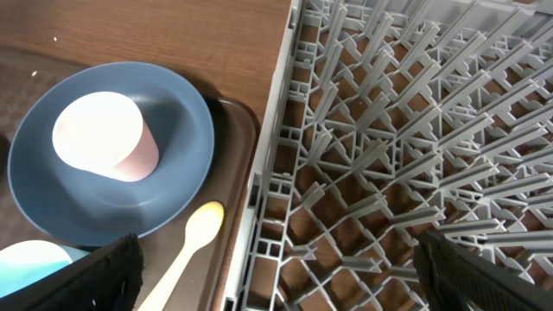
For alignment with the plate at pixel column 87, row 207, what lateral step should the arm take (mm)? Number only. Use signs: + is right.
-204
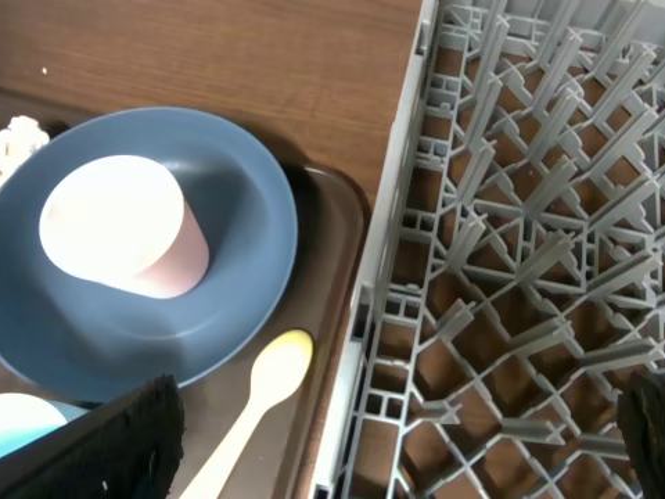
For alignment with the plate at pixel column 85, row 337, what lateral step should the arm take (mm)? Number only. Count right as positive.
-210
